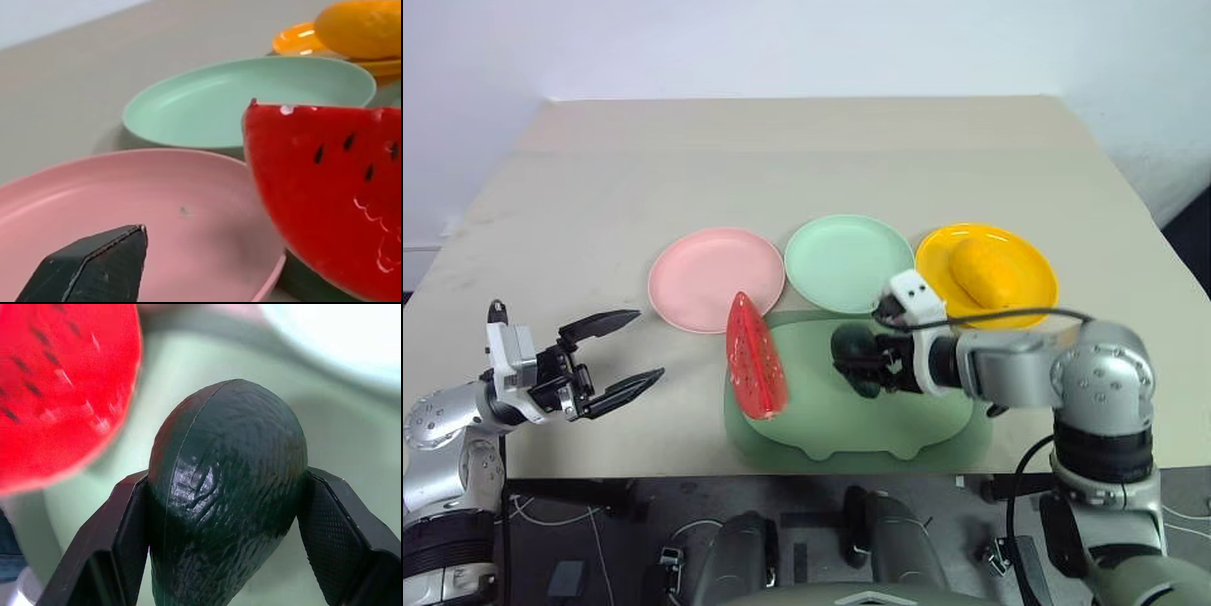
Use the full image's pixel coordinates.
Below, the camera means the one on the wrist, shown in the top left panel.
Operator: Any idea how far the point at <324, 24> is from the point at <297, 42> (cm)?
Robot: 4.3
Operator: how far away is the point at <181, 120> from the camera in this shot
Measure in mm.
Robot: 408
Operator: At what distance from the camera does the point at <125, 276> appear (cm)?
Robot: 9.2
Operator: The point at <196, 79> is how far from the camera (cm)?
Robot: 47.5
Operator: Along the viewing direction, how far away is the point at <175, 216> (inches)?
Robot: 10.9
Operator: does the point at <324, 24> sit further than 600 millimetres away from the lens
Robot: No
